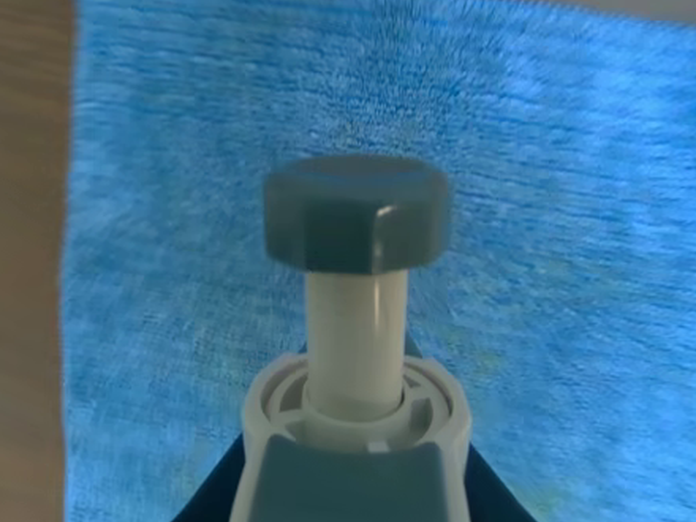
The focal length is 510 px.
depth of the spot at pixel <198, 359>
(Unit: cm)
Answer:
Roughly 22.5 cm.
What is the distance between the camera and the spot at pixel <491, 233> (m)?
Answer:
Roughly 0.195 m.
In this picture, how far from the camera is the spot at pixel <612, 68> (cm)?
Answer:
Roughly 17.6 cm.
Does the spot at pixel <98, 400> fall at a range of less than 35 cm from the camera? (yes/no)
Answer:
Yes.
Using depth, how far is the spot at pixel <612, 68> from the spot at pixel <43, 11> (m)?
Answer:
Roughly 0.216 m.
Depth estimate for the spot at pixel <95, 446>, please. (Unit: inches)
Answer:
Roughly 9.6 in.
